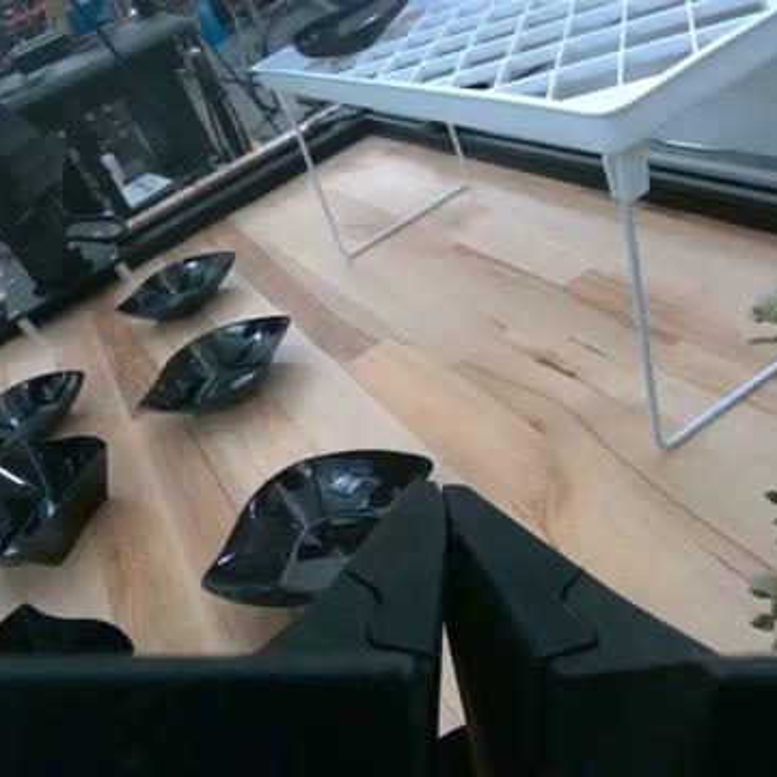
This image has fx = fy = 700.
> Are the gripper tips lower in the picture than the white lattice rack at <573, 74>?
yes
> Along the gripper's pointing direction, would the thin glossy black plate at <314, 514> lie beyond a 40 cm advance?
no
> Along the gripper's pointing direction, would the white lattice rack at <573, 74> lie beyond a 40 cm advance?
no
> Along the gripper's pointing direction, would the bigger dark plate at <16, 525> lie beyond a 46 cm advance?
no
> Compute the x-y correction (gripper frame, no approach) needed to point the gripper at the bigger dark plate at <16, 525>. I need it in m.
left: 0.227; down: 0.167
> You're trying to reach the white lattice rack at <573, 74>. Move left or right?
right
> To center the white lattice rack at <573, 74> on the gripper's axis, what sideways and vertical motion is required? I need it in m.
right: 0.064; up: 0.076
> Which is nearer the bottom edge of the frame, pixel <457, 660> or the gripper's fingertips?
pixel <457, 660>
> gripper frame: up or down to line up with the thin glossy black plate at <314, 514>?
down
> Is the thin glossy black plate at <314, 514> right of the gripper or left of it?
left
